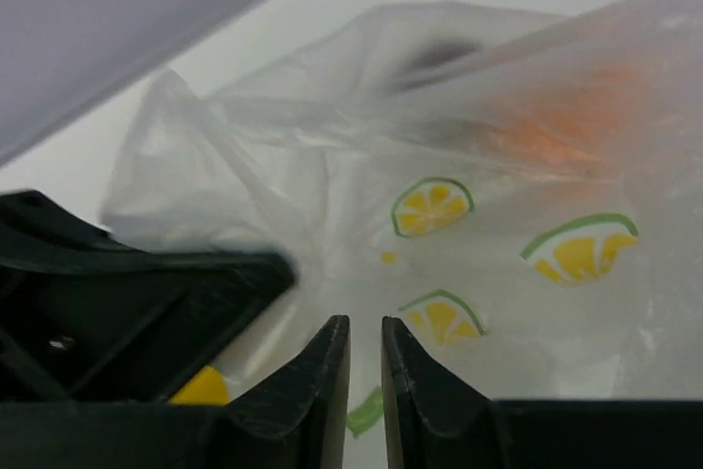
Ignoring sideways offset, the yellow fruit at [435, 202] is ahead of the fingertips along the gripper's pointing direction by 19.2 cm.
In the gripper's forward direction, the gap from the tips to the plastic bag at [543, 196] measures 17.1 cm.
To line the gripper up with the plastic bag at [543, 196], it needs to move 12.3 cm to the right.
